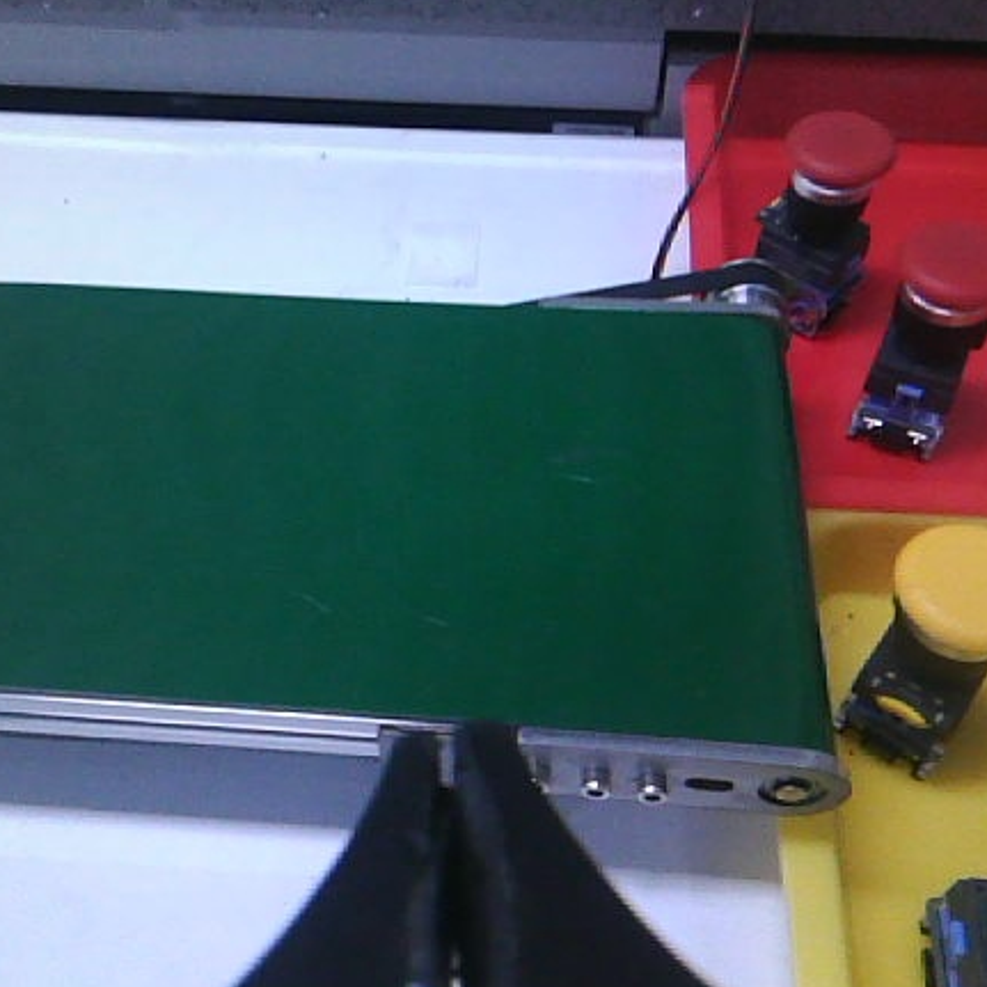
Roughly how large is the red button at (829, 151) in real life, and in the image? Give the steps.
Real span ≈ 3.5 cm
Endpoints: (790, 157), (894, 142)
Span in the image = √((894 − 790)² + (157 − 142)²) = 105 px
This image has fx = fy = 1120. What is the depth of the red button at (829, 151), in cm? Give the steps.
Depth = focal length × real span ÷ span in the image = 1120 × 3.5 ÷ 105 = 37.3 cm
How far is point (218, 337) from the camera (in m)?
0.359
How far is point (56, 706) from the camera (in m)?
0.286
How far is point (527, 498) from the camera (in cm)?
31.8
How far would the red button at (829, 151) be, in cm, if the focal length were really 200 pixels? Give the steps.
Depth = focal length × real span ÷ span in the image = 200 × 3.5 ÷ 105 = 6.7 cm
